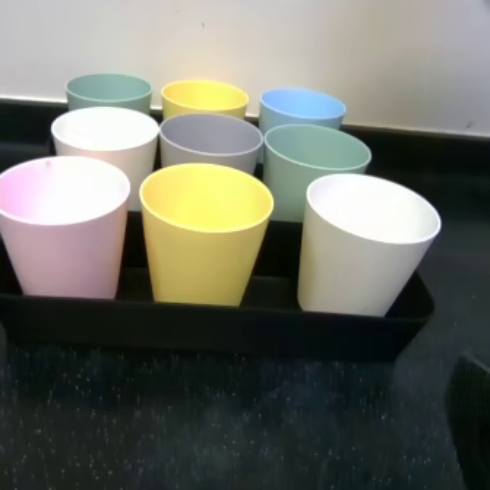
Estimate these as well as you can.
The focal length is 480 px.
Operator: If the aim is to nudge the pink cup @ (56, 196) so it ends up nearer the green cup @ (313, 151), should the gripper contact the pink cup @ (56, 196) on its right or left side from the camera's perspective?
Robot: Left
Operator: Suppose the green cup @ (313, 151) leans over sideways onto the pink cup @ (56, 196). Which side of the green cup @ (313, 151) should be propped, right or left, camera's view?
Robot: Left
